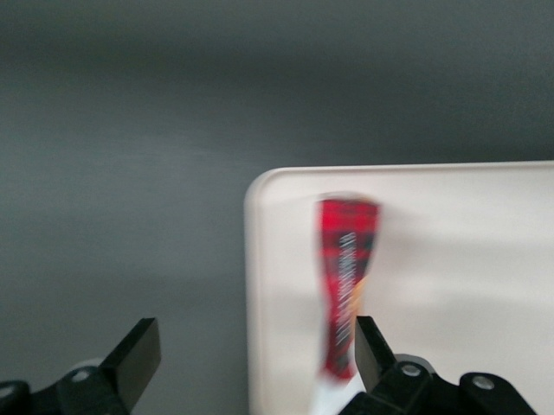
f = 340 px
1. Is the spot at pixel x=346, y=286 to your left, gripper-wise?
Nope.
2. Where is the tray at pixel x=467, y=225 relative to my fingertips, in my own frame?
0.190 metres to the right, then 0.015 metres up, then 0.153 metres forward.
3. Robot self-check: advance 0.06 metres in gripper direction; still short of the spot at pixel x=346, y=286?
Yep.
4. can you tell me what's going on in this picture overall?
a white tray sits on a plain dark grey surface, with a blurry red plaid item lying in it. two black gripper fingers come in from the bottom edge, one on the left and one on the right.
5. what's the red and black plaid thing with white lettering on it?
some kind of printed packet
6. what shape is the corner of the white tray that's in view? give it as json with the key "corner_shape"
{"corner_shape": "rounded"}
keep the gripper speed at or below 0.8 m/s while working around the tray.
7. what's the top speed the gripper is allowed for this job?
0.8 m/s
